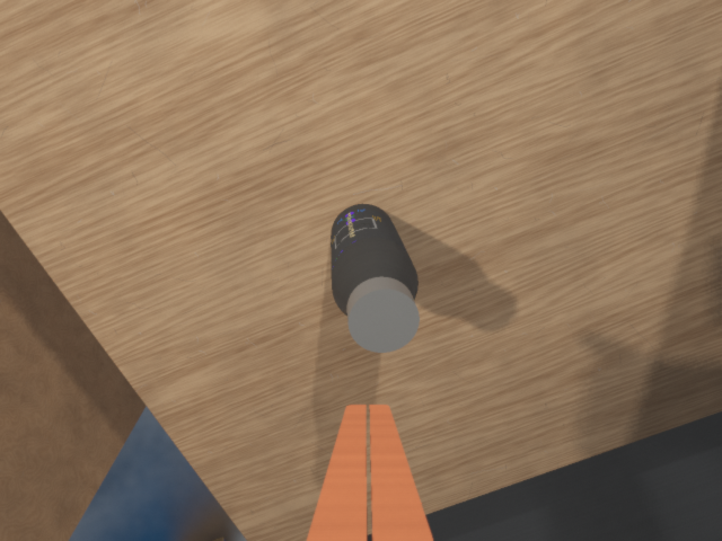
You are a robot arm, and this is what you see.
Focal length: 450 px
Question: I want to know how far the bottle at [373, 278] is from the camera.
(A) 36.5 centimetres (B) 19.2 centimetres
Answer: (B) 19.2 centimetres

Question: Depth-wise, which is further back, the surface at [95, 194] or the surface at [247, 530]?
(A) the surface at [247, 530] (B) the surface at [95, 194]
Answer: (A) the surface at [247, 530]

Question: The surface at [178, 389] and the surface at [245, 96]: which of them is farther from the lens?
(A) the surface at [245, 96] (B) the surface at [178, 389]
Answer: (B) the surface at [178, 389]

